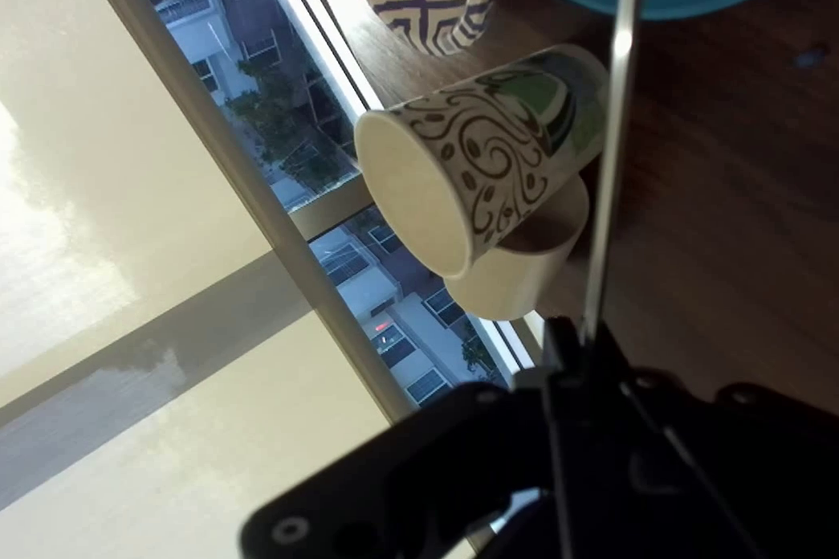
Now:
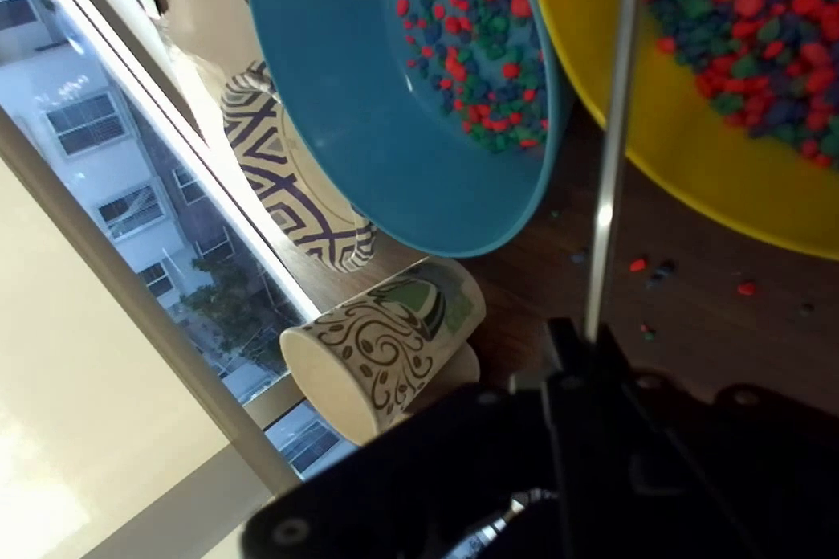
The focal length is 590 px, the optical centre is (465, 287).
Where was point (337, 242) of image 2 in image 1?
[432, 13]
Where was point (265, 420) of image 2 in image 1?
[310, 232]
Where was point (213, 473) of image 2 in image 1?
[253, 278]
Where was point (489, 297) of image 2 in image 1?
[631, 113]
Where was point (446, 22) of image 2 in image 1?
out of view
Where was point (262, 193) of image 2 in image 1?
out of view
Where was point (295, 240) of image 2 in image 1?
[376, 6]
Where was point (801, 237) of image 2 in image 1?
out of view
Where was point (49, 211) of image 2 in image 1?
out of view
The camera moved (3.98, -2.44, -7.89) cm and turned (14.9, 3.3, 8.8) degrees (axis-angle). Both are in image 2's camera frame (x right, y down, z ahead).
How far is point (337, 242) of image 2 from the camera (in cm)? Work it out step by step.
Match in image 1: (432, 13)
Lens distortion: small
Without the rotation = (432, 13) rotated by (-14.9, -3.3, -8.8) degrees = (374, 191)
Parallax in y = 191 - 242 = -51 px
Pixels from centre = 191 - 287 = -96 px
Depth = (focal length * move down - pixels from centre * move ahead) / parallax = (590 * (-2.44) - (-96) * (-7.89)) / (-51) = (-1439.6 - 757.44) / (-51) = -2197.04 / (-51) = 43.1 cm
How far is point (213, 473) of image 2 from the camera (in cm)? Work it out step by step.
Match in image 1: (253, 278)
Lens distortion: small
Without the rotation = (253, 278) rotated by (-14.9, -3.3, -8.8) degrees = (218, 473)
Parallax in x = 218 - 213 = 5 px, too small to triangulate
Depth ≈ 76.0 cm
